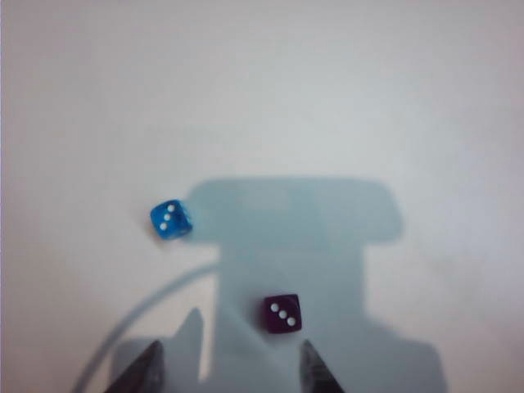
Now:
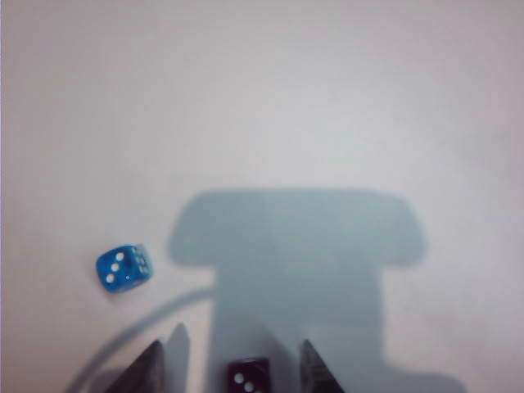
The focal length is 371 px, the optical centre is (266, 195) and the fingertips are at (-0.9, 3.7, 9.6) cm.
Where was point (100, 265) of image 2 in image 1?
[154, 214]
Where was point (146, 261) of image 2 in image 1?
[190, 215]
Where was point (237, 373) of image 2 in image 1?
[273, 304]
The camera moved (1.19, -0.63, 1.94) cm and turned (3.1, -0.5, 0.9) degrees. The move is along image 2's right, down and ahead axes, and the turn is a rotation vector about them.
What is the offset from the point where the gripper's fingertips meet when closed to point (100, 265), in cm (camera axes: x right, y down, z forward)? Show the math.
Match in image 1: (154, 214)
Lens distortion: small
Corrected for the turn = (154, 214) rotated by (-3.1, 0.5, -0.9) degrees = (158, 236)
Shift in x = 158 - 100 = 58 px
Pixels from centre = 158 - 266 = -108 px
Depth = (focal length * move right - pixels from centre * move ahead) / shift = (371 * 1.19 - (-108) * 1.94) / 58 = (441.49 - (-209.52)) / 58 = 651.01 / 58 = 11.2 cm
Right of the camera = (x - centre x) * depth / focal length = (100 - 266) * 11.2 / 371 = -5.0 cm
Down from the camera = (y - centre y) * depth / focal length = (265 - 195) * 11.2 / 371 = 2.1 cm
From the fingertips = (right, down, depth) - fingertips = (-5.0, 2.1, 11.2) - (-0.9, 3.7, 9.6) = (-4.1, -1.6, 1.6) cm
If I closed now, would that point be between the fingertips? no
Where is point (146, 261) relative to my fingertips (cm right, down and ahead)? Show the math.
Match in image 1: (190, 215)
Lens distortion: small
Corrected for the turn = (190, 215) rotated by (-3.1, 0.5, -0.9) degrees = (194, 236)
Shift in x = 194 - 146 = 48 px
Pixels from centre = 194 - 266 = -72 px
Depth = (focal length * move right - pixels from centre * move ahead) / shift = (371 * 1.19 - (-72) * 1.94) / 48 = (441.49 - (-139.68)) / 48 = 581.17 / 48 = 12.1 cm
Right of the camera = (x - centre x) * depth / focal length = (146 - 266) * 12.1 / 371 = -3.9 cm
Down from the camera = (y - centre y) * depth / focal length = (261 - 195) * 12.1 / 371 = 2.2 cm
From the fingertips = (right, down, depth) - fingertips = (-3.9, 2.2, 12.1) - (-0.9, 3.7, 9.6) = (-3.0, -1.5, 2.5) cm
If I closed now, would that point be between the fingertips? no
